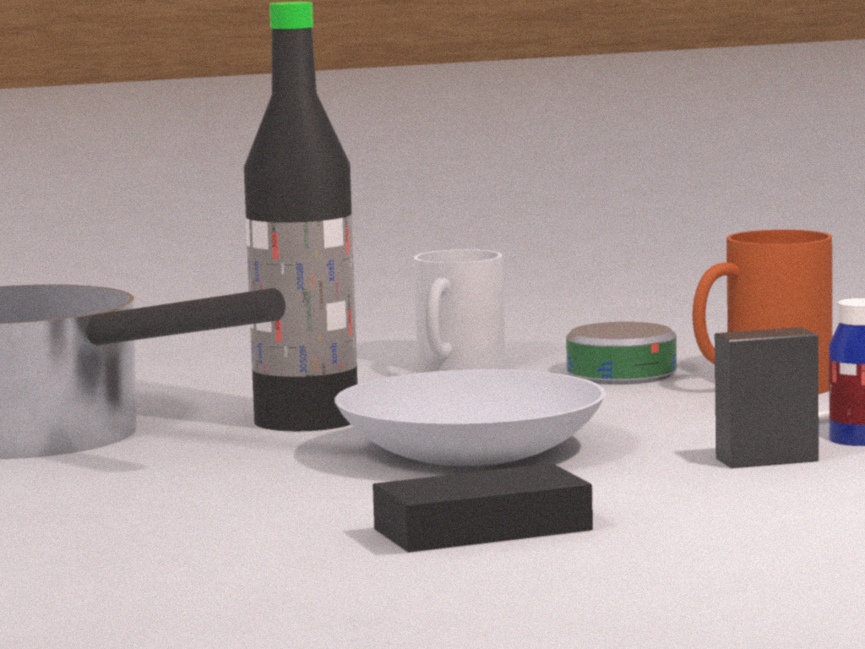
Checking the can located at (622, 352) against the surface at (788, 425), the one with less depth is the surface at (788, 425).
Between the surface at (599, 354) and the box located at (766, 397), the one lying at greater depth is the surface at (599, 354).
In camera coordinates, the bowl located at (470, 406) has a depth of 193 cm.
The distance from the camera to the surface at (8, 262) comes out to 280 cm.
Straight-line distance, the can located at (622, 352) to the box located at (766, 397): 29 cm.
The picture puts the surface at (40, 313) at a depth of 204 cm.
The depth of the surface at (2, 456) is 189 cm.
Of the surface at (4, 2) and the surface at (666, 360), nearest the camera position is the surface at (666, 360).
